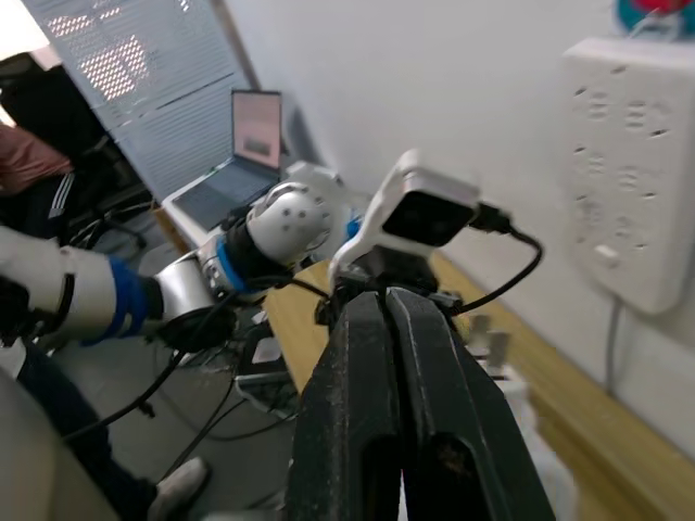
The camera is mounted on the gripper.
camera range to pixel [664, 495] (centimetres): 35.5
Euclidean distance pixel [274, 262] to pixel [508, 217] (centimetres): 18.5
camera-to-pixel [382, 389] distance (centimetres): 6.3
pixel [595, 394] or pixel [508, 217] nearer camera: pixel [508, 217]
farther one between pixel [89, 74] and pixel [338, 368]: pixel [89, 74]
